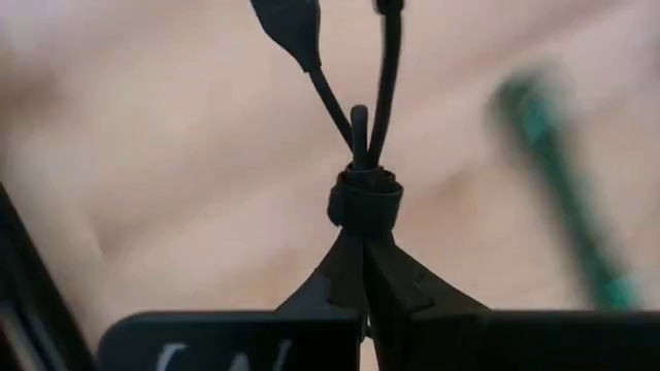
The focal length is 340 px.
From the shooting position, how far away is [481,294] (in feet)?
0.680

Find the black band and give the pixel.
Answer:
(363, 201)

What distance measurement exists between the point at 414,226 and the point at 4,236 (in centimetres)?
25.9

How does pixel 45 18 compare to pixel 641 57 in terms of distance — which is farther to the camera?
pixel 45 18

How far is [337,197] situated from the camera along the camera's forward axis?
0.103 m

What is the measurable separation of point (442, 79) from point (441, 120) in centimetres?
2.3

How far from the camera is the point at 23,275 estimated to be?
213mm

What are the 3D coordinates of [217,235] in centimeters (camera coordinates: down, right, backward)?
(3.0, -7.5, -21.7)

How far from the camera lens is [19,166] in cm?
22.2

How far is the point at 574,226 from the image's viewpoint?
0.647 feet

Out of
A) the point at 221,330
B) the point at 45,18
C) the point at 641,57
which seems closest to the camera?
the point at 221,330

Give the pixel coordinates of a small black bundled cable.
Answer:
(361, 155)

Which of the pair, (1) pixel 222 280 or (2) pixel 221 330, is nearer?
(2) pixel 221 330

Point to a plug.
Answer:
(291,30)

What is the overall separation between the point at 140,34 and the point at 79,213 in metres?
0.125

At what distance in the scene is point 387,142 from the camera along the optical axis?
201 mm

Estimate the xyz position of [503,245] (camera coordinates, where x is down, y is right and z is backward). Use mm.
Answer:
(35, 104, -202)

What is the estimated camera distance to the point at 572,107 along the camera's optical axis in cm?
19.0

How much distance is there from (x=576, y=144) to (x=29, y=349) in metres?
0.367

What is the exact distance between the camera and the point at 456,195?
0.201m
